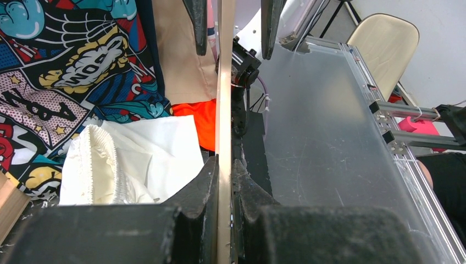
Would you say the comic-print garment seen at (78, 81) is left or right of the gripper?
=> That's left.
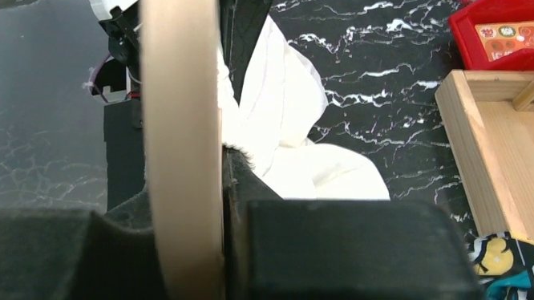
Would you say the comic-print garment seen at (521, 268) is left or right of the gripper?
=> That's right.
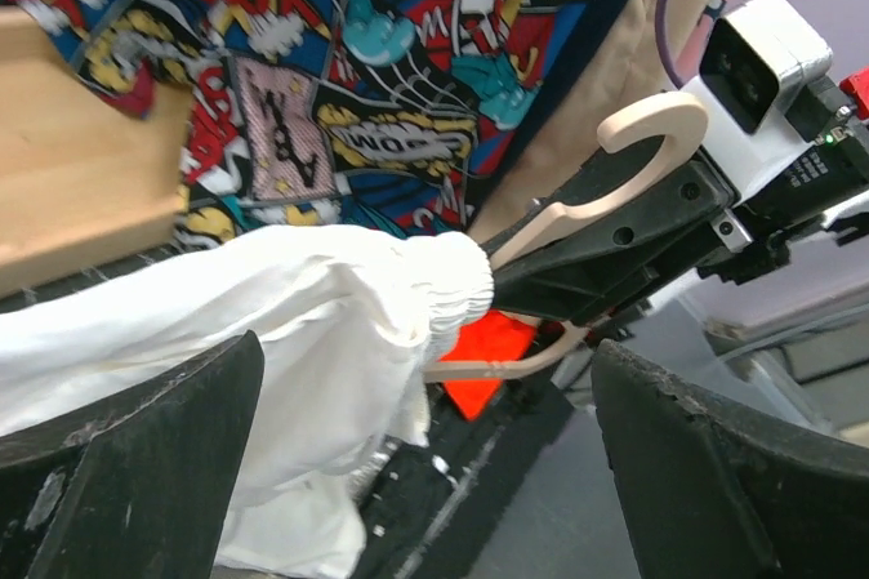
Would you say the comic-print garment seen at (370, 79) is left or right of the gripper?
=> That's left.
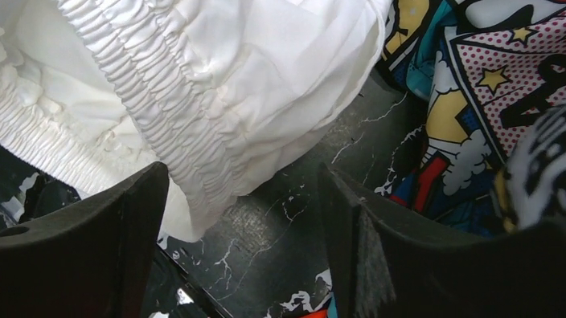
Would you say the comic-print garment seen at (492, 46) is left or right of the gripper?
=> That's right.
